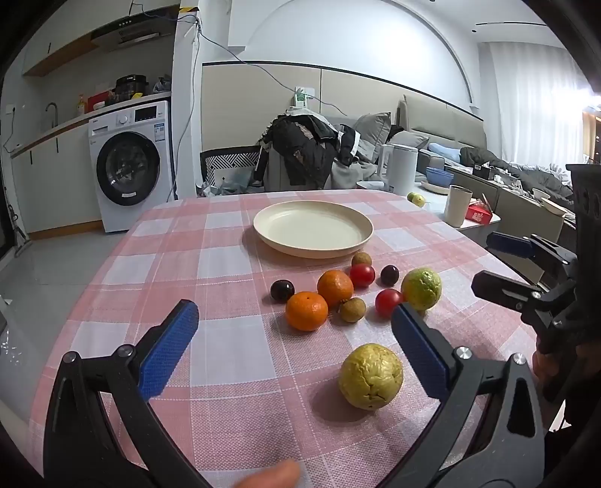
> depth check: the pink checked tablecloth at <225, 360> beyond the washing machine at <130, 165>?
no
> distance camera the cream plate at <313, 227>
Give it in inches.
I'd estimate 19.5 inches.
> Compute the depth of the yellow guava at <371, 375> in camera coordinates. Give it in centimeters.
The camera is 14.3 centimeters from the yellow guava at <371, 375>.
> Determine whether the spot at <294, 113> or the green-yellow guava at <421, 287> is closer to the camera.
The nearer one is the green-yellow guava at <421, 287>.
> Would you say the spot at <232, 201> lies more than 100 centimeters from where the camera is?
no
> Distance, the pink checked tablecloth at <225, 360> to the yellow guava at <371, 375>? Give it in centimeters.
~14.6 centimeters
